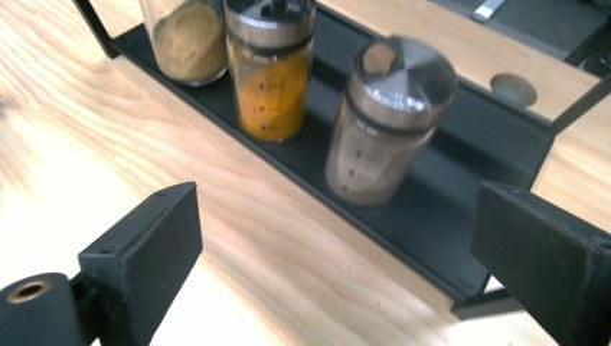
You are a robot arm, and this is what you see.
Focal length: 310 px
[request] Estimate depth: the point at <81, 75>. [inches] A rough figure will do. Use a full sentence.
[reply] The point at <81, 75> appears at a camera distance of 12 inches.
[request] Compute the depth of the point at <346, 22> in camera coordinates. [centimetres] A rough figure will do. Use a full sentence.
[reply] Seen from the camera, the point at <346, 22> lies at a depth of 35 centimetres.
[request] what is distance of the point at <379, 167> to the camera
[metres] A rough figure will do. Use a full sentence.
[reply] From where the picture was taken, the point at <379, 167> is about 0.19 metres away.
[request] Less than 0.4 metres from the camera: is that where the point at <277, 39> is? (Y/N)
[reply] Y.
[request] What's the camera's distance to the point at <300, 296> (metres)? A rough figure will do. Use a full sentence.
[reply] The point at <300, 296> is at a depth of 0.21 metres.
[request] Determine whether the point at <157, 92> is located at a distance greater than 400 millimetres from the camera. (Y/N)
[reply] N.
